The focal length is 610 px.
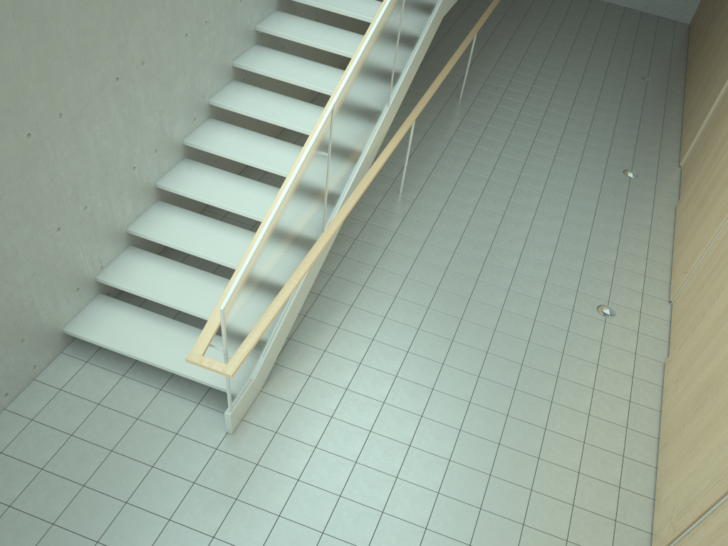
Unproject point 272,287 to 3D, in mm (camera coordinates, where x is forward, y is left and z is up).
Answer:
(4425, 646, -108)

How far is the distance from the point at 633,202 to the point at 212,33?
5000mm

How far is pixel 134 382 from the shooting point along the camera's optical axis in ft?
15.2

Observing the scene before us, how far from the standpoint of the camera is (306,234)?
4.85 m

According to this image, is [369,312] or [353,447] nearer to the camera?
[353,447]

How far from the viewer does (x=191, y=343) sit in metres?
4.80

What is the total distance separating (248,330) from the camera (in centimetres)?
418

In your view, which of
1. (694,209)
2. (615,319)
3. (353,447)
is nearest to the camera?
(353,447)

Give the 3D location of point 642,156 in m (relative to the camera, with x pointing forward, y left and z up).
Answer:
(8.75, -3.66, 1.45)

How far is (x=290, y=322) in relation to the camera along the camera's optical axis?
500cm

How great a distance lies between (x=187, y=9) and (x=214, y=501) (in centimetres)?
388

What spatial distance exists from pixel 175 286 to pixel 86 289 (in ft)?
2.24

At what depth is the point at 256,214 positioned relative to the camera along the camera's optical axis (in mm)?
5430

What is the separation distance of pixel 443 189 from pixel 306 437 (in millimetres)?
3928

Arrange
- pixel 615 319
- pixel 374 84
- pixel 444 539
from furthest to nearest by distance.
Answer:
pixel 615 319 > pixel 374 84 > pixel 444 539

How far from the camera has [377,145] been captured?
19.9 feet

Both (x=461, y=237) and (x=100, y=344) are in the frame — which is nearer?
(x=100, y=344)

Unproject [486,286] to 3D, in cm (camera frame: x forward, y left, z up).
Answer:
(614, -119, -14)

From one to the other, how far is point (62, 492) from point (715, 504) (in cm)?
418

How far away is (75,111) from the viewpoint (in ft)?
14.8

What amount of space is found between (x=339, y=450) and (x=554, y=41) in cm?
934

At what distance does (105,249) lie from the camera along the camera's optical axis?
16.7 ft

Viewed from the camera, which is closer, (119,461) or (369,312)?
(119,461)
